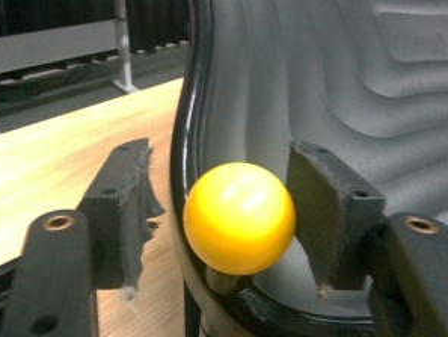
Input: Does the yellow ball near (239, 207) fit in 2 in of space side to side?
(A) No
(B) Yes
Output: (B) Yes
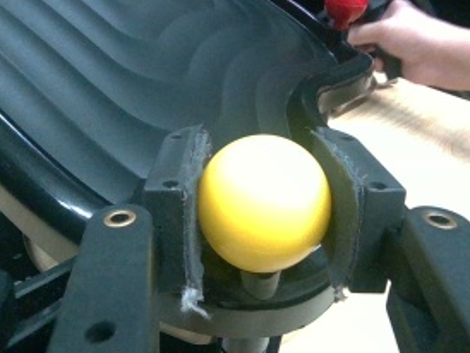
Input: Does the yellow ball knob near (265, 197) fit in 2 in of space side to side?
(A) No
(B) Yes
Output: (B) Yes
